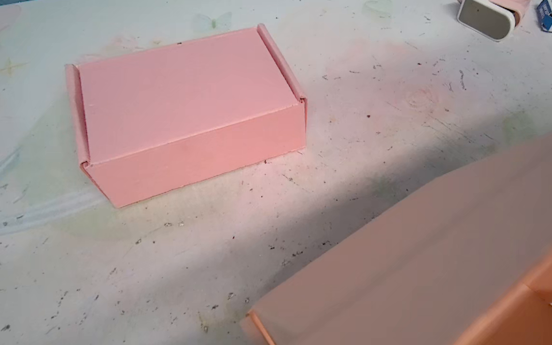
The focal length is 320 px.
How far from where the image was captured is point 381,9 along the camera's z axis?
40.1 centimetres

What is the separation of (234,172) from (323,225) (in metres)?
0.083

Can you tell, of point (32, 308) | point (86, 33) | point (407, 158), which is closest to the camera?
point (32, 308)

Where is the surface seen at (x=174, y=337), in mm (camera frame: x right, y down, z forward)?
(-59, 93, 198)

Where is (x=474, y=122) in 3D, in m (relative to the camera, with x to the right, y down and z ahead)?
(0.184, -0.042, 0.280)

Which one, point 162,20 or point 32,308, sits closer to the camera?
point 32,308

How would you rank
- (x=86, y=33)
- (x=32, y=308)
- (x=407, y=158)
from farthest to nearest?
(x=86, y=33) > (x=407, y=158) > (x=32, y=308)

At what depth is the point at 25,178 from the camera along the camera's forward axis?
0.934ft

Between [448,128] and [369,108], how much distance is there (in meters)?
0.074

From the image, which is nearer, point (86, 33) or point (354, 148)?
point (354, 148)

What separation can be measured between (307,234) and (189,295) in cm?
8.5

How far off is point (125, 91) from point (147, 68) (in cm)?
2.7

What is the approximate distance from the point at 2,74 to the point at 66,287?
24.2cm

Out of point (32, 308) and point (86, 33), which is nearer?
point (32, 308)

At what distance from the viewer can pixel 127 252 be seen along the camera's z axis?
0.236 metres

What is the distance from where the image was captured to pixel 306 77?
33.5cm

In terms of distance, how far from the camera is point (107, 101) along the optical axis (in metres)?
0.262

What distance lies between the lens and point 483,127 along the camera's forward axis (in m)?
0.276

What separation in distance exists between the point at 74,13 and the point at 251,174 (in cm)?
30.4

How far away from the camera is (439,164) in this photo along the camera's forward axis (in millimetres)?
256

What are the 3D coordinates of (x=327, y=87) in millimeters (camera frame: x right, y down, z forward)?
(52, -75, 324)

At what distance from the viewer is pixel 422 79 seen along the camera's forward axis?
1.052ft

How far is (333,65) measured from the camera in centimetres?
34.4
